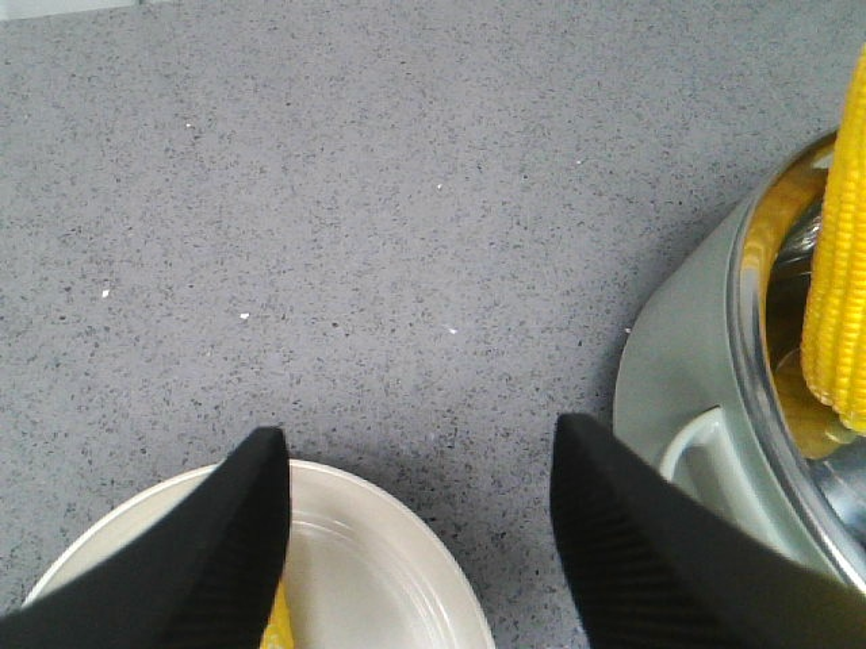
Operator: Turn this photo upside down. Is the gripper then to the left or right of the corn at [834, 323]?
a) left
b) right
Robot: b)
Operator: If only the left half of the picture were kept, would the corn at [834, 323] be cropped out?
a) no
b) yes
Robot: b)
